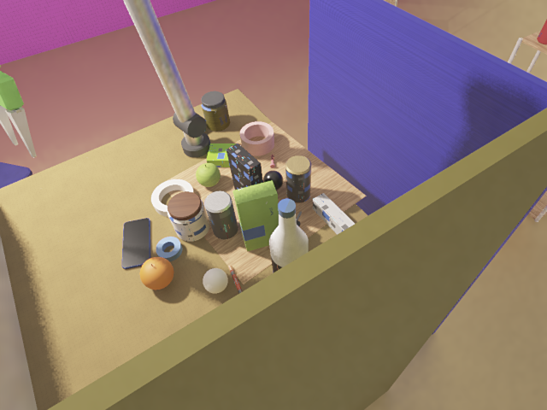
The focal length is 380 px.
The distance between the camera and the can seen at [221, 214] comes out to 35in.
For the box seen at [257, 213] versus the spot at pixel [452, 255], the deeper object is the box seen at [257, 213].
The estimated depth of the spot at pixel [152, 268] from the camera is 33in.
